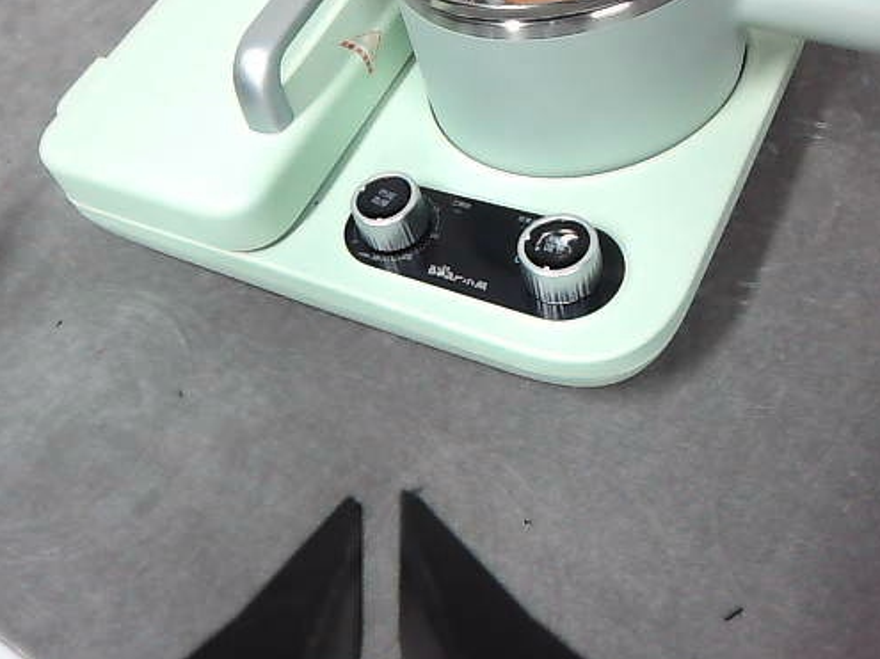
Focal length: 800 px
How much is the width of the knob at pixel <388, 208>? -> 3.3 cm
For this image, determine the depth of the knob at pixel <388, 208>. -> 36.6 cm
